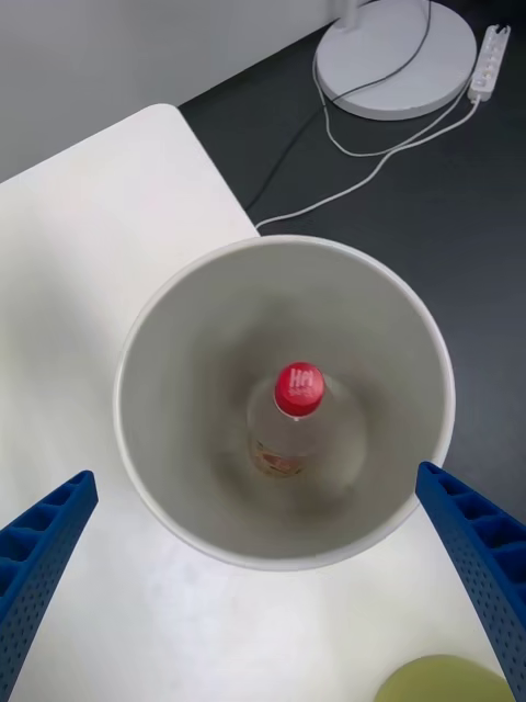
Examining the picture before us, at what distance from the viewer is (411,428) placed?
299 mm

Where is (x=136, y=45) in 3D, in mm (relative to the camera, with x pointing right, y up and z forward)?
(-412, 1046, 1439)

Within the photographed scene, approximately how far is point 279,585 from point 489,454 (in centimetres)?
88.6

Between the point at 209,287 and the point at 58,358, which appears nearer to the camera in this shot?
the point at 209,287

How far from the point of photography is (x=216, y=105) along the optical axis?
1.736 m

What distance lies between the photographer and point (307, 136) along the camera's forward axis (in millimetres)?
1604

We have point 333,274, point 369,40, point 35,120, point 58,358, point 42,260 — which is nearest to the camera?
point 333,274

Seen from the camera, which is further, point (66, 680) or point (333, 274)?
point (66, 680)

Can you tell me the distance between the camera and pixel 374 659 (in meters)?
0.405

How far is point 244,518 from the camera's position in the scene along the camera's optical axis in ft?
1.103

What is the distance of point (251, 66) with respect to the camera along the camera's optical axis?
1.774 m

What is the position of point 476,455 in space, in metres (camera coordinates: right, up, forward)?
(0.568, -0.263, 1.115)

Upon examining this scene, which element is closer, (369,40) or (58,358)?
(58,358)

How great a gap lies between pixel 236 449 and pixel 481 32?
2012 mm

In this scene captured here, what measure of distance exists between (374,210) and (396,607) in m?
1.281

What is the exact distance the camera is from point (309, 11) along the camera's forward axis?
170.5cm

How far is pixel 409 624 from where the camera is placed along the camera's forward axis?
40.8 cm

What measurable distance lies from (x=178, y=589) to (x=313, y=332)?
30.5 centimetres

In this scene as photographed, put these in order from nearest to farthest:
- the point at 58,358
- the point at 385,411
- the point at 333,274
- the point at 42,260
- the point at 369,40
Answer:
the point at 333,274
the point at 385,411
the point at 58,358
the point at 42,260
the point at 369,40

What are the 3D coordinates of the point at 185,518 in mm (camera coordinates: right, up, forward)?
(-44, -100, 264)

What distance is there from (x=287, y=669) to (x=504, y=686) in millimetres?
193

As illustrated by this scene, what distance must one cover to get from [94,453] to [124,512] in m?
0.080

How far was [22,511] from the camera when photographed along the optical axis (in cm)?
49.7
